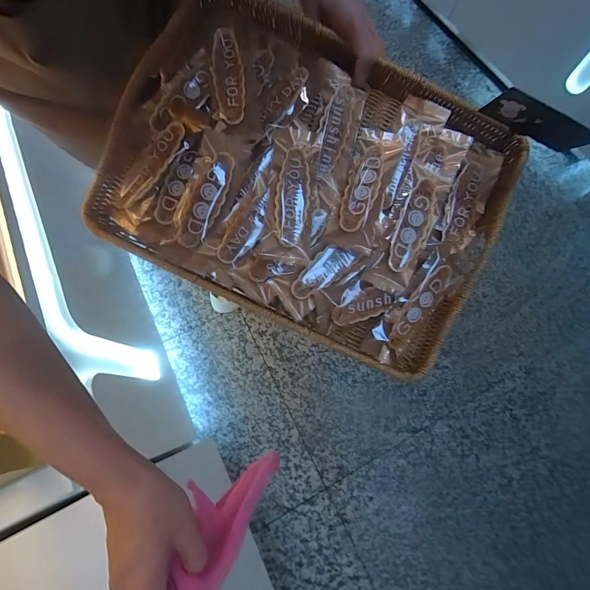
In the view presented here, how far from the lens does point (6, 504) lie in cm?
36.7

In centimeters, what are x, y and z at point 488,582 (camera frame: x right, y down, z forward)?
(52.3, 77.9, 84.2)

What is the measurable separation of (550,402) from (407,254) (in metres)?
1.044

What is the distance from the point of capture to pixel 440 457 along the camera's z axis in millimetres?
934

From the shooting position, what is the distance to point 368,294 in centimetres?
33.3

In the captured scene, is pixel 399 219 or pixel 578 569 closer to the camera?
pixel 399 219

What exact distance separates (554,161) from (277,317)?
1623mm

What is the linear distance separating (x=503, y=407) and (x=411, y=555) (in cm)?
51.0

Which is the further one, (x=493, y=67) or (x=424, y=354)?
(x=493, y=67)

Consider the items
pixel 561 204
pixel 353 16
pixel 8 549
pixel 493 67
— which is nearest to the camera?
pixel 353 16

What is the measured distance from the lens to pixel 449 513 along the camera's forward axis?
2.920ft

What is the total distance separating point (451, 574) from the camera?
851mm

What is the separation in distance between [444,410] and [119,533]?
38.26 inches

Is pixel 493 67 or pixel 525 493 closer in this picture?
pixel 525 493

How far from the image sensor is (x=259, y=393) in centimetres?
98.2

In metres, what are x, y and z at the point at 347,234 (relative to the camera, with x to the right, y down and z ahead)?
(0.054, -0.063, 0.323)

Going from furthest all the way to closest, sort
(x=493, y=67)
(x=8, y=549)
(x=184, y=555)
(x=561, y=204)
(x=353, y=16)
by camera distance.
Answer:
(x=493, y=67) → (x=561, y=204) → (x=8, y=549) → (x=353, y=16) → (x=184, y=555)

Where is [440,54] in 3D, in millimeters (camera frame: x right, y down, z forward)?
(736, -1221, 1578)

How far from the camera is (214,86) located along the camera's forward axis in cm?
32.9

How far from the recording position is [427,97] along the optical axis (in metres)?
0.349

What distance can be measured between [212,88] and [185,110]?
0.121ft

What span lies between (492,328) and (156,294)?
1.153m

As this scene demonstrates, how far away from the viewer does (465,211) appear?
13.62 inches
